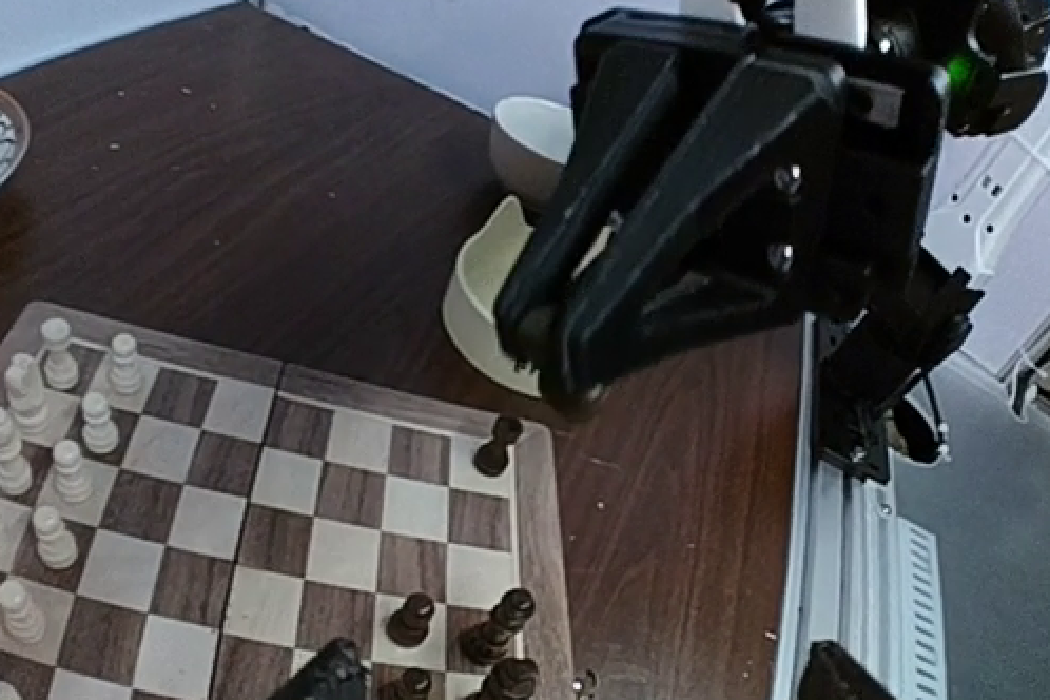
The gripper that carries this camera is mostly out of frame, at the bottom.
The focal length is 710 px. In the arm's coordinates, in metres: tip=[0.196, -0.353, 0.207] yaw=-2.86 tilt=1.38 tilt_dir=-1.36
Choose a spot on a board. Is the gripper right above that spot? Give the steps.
Board: at (275, 502)
Going straight down, the gripper lands: below the picture
Offset right in the picture: about -0.076 m
Offset up in the picture: about 0.130 m
Picture right, in the arm's axes = (cos(yaw), sin(yaw)) = (cos(-2.86), sin(-2.86)) = (-0.961, -0.278)
Picture up, in the arm's axes = (-sin(yaw), cos(yaw)) = (0.278, -0.961)
Move = offset right * picture right + offset up * picture up = -0.076 * (-0.961, -0.278) + 0.130 * (0.278, -0.961) = (0.109, -0.104) m
Target = tip + move = (0.196, -0.353) + (0.109, -0.104) = (0.305, -0.457) m
Length of the move = sqrt(0.109^2 + (-0.104)^2) = 0.151 m
Lined up (within 0.02 m)? 0.151 >= 0.02, so no
